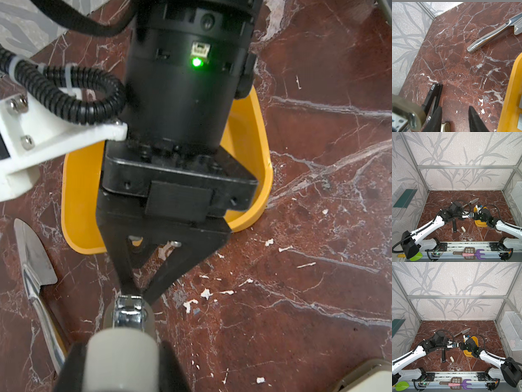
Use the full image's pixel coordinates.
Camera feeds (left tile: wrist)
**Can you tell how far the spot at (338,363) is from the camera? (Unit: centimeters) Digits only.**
27.0

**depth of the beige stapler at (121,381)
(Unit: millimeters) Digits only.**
68

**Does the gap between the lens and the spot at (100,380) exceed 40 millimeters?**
yep

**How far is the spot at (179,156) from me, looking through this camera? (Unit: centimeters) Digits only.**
12.8

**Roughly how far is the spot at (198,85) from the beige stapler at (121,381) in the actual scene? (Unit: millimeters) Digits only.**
105

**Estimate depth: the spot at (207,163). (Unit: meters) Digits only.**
0.130

